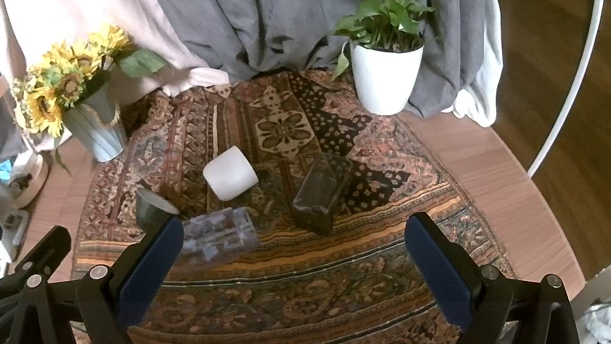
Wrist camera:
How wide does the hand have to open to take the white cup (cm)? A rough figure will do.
It's about 7 centimetres across.
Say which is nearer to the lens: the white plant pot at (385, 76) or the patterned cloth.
It looks like the patterned cloth is nearer.
